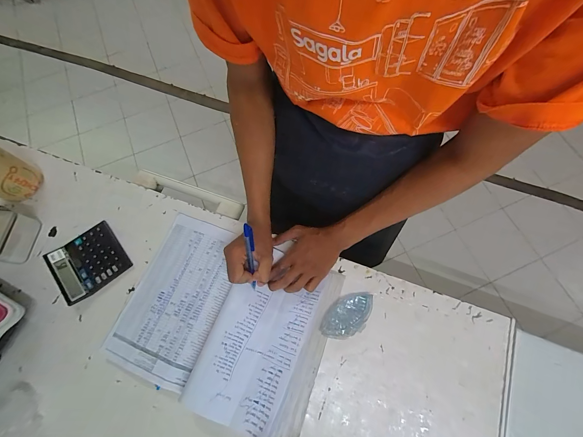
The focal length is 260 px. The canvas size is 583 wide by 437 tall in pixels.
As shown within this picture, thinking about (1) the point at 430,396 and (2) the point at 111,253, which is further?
(2) the point at 111,253

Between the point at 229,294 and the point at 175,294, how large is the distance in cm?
10.6

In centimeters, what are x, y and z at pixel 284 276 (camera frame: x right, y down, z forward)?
(-1.2, 10.6, 47.8)

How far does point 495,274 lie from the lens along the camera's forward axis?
1.311 m

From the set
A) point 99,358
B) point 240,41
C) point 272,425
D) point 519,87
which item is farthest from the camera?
point 99,358

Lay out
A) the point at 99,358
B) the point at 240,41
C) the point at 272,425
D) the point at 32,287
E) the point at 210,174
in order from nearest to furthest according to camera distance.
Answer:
the point at 240,41, the point at 272,425, the point at 99,358, the point at 32,287, the point at 210,174

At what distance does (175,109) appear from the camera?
171.9 centimetres

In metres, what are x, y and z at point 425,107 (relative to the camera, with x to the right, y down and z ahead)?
(0.140, -0.116, 0.275)

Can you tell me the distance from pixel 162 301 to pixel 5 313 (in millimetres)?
260

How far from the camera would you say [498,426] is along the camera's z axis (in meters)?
0.438

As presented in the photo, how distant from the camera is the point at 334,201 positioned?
48.6cm

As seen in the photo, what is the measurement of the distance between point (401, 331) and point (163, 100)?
6.670 feet

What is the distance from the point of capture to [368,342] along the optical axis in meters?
0.484

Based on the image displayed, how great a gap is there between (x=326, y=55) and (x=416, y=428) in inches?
22.54

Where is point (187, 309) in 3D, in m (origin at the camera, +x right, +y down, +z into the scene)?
(-0.196, 0.173, 0.497)

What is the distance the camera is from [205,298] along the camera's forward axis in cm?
50.5

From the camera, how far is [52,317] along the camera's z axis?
506 millimetres

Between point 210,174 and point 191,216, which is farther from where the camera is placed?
point 210,174

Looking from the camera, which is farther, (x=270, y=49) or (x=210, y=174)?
(x=210, y=174)

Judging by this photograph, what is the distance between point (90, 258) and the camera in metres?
0.531

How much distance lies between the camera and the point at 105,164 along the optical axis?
150.3 centimetres

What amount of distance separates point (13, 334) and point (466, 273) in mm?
1646

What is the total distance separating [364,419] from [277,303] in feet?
0.791
